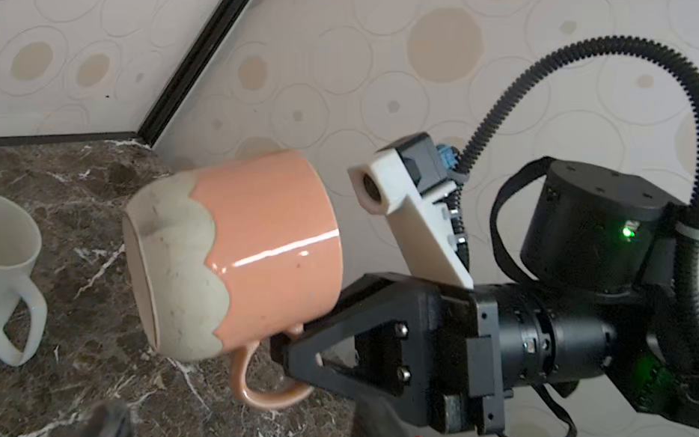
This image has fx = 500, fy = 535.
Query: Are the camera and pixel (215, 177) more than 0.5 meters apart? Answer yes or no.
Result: No
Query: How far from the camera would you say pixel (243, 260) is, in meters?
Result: Roughly 0.225 meters from the viewpoint.
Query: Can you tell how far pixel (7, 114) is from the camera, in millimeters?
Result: About 578 millimeters from the camera.
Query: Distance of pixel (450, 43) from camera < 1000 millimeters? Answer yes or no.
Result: Yes
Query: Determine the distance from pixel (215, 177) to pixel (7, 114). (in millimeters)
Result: Approximately 530 millimeters.
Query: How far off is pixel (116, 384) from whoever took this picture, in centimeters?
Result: The camera is 46.7 centimeters from pixel (116, 384).
